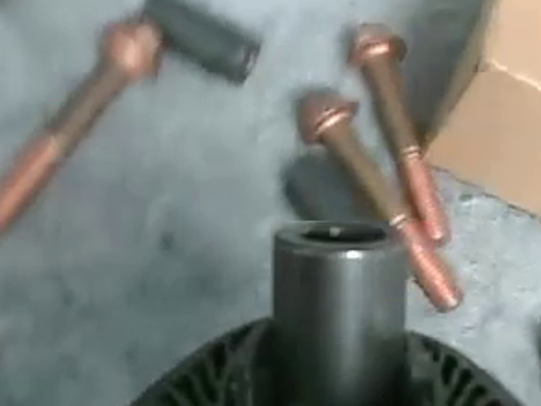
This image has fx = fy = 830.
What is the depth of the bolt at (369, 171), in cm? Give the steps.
Real size ≈ 7.3 cm
Opposite edges: (309, 95), (459, 286)
Size in pixels = √((459 - 309)² + (286 - 95)²) = 243 px
Distance from the camera = focal length × real size / size in pixels = 830 × 7.3 / 243 = 24.9 cm
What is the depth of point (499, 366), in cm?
23.4
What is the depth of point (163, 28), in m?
0.25
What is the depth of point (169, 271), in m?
0.22
